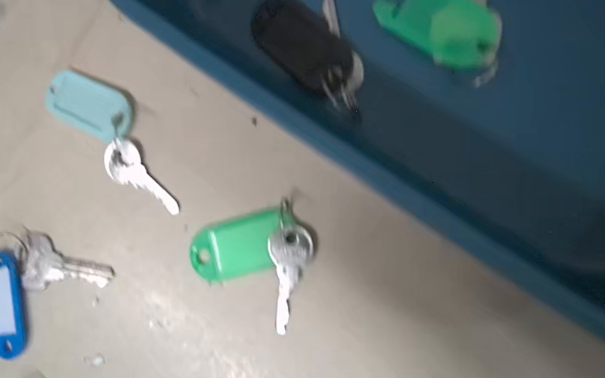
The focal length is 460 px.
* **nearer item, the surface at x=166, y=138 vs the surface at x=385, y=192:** The surface at x=385, y=192.
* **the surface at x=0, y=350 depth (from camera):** 8 inches.
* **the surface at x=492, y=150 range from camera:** 7 inches.
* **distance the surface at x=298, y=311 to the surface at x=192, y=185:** 3 inches.
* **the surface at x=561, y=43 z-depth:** 7 inches.
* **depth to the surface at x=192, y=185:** 8 inches.
